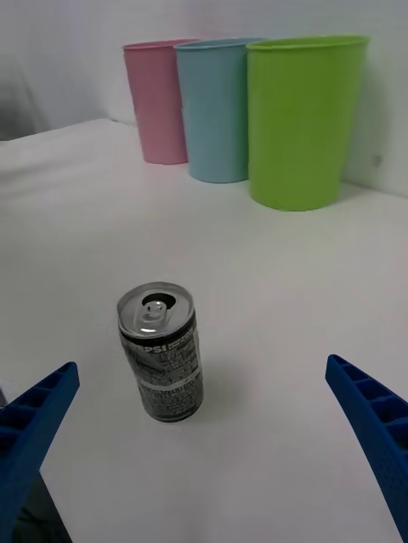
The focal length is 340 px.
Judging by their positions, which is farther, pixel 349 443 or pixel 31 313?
pixel 31 313

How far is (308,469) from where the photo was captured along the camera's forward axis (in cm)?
22.9

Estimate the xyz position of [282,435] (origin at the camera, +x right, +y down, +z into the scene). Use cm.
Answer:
(6.2, 12.2, 24.9)

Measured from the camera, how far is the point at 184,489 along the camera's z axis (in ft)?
0.735

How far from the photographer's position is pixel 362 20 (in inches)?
18.84

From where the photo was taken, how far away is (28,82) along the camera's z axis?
5.037 ft

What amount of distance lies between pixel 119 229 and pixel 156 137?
0.295 meters

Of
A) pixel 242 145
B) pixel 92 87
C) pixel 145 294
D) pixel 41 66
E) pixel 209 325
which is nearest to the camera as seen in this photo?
pixel 145 294

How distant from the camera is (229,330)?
1.111 feet

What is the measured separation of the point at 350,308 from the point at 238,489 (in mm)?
215

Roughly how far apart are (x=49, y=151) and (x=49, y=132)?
0.736ft

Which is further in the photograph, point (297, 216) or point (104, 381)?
point (297, 216)

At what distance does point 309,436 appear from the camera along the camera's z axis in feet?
0.812

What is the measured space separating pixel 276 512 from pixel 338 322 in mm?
187

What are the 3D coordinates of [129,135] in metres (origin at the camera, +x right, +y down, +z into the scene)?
(-0.205, -0.403, 0.963)

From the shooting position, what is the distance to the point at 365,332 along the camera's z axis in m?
0.324

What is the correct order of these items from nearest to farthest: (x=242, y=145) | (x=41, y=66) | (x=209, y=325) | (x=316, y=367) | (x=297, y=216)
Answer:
(x=316, y=367) → (x=209, y=325) → (x=297, y=216) → (x=242, y=145) → (x=41, y=66)

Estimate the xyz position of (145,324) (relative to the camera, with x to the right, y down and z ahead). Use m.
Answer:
(-0.034, 0.032, 0.210)

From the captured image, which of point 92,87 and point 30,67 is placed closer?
point 92,87

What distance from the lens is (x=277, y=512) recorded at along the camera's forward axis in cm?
21.0

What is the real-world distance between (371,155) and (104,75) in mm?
881

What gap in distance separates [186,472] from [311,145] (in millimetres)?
432

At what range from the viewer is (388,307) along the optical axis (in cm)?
34.8
